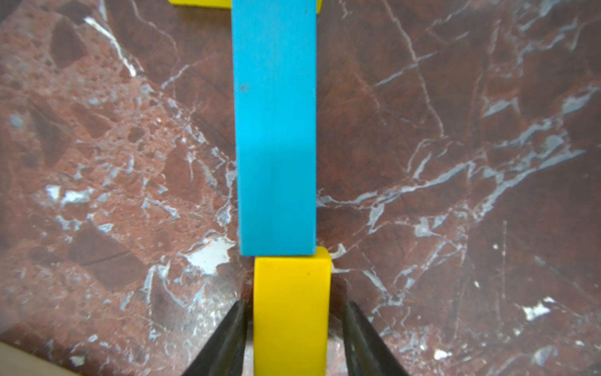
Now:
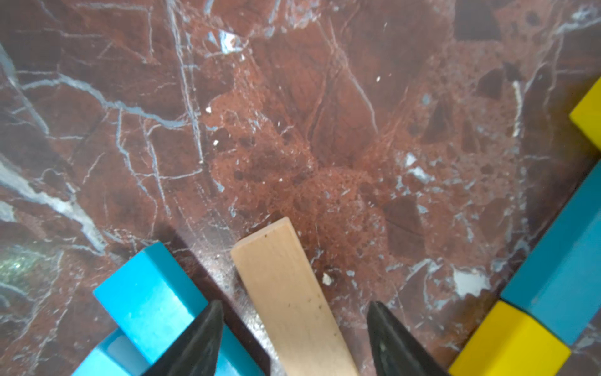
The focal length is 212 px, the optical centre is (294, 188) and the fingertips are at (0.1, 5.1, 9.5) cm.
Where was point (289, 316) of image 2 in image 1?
out of view
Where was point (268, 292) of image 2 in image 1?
out of view
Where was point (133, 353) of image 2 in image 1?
out of view
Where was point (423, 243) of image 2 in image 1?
[135, 257]
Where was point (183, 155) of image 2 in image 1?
out of view
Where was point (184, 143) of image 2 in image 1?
out of view
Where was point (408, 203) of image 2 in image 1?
[89, 233]
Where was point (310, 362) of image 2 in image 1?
out of view
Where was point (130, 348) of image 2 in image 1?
out of view
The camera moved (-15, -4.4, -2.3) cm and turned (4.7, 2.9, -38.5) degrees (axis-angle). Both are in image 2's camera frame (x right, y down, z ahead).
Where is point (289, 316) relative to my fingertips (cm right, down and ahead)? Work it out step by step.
In image 1: out of view, so can't triangulate
Estimated depth ≈ 9.7 cm
Right of the camera ≈ -0.2 cm
Down from the camera ≈ 5.5 cm
Offset = (right, down, depth) - fingertips = (-0.2, 5.5, 9.7) - (0.1, 5.1, 9.5) = (-0.3, 0.4, 0.2) cm
Between the fingers? yes
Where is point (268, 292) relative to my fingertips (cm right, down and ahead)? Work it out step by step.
In image 1: out of view, so can't triangulate
Estimated depth ≈ 9.6 cm
Right of the camera ≈ -1.2 cm
Down from the camera ≈ 4.4 cm
Offset = (right, down, depth) - fingertips = (-1.2, 4.4, 9.6) - (0.1, 5.1, 9.5) = (-1.3, -0.7, 0.1) cm
Between the fingers? yes
